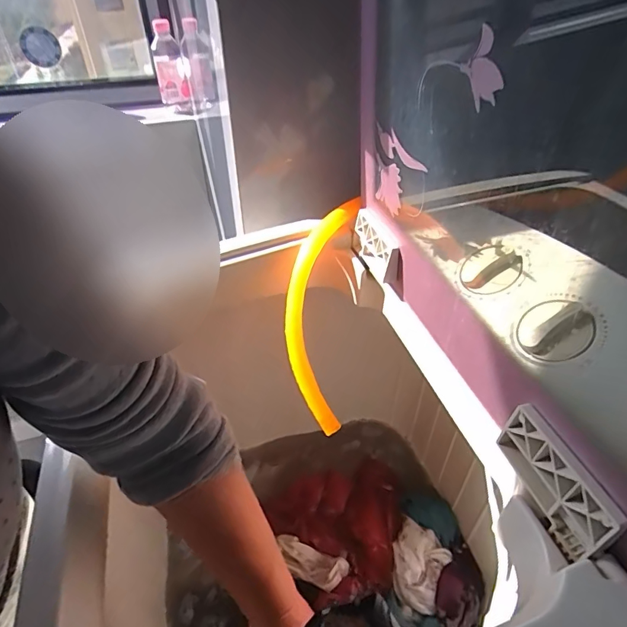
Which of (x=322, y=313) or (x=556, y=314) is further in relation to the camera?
(x=322, y=313)

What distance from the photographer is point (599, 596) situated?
10.36 inches

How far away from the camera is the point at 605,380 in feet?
1.096

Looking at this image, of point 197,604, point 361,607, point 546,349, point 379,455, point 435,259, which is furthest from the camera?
point 379,455

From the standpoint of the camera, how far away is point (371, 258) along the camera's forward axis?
54.1 cm

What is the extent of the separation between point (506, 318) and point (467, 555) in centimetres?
48.0

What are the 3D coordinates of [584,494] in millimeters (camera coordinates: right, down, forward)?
(171, 114, 279)

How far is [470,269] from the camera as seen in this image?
0.452 m

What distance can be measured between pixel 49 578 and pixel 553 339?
417 millimetres

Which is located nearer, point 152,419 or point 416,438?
point 152,419

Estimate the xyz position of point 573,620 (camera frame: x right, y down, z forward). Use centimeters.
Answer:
(15.0, 17.7, 25.6)

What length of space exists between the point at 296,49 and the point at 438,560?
0.805m

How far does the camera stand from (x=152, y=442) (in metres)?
0.331

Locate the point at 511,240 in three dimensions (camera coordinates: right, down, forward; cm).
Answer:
(20.0, -7.3, 44.8)

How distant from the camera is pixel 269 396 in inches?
39.03

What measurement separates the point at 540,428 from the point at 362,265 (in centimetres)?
29.4

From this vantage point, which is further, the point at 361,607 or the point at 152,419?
the point at 152,419

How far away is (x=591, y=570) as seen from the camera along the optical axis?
27.4 cm

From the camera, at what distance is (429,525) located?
73.8 centimetres

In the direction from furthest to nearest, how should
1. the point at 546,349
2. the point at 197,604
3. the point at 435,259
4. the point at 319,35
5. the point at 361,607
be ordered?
1. the point at 197,604
2. the point at 319,35
3. the point at 435,259
4. the point at 546,349
5. the point at 361,607

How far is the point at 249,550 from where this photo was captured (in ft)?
1.243

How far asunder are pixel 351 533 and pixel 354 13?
730 mm
